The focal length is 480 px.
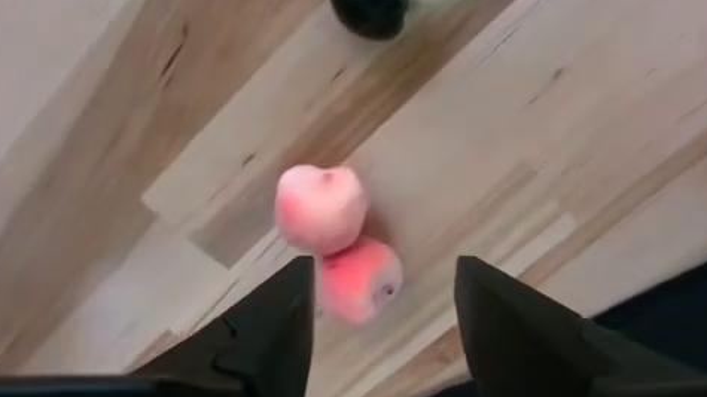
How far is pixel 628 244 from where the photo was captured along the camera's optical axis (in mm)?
199

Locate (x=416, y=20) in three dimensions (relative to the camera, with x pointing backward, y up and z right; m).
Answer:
(-0.159, 0.059, 0.021)

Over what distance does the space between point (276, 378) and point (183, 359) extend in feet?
0.048

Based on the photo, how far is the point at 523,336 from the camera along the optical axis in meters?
0.074

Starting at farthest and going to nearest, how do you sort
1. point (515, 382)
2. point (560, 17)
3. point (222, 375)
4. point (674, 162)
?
point (674, 162) > point (560, 17) > point (515, 382) > point (222, 375)

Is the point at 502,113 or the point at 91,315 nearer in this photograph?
the point at 502,113

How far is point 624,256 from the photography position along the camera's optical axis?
20.1 centimetres

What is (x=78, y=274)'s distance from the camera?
187 millimetres

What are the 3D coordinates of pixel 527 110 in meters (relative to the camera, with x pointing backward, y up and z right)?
(-0.174, 0.032, 0.063)

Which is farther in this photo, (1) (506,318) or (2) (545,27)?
(2) (545,27)

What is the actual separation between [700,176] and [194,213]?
7.74 inches

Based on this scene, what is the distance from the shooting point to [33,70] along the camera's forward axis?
0.514 feet

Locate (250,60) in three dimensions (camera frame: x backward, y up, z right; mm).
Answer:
(-160, 46, -34)

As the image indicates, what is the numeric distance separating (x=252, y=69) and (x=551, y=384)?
13.2 cm

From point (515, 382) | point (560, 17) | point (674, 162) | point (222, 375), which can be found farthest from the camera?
point (674, 162)

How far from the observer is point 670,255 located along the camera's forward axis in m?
0.202

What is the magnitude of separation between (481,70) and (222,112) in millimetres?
91

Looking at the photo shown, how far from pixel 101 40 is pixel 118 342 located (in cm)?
12.2

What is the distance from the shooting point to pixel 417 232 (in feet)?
0.623

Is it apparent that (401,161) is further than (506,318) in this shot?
Yes

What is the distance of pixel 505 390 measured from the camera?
0.081 meters

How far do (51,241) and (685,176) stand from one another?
0.807ft

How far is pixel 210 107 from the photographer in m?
0.166
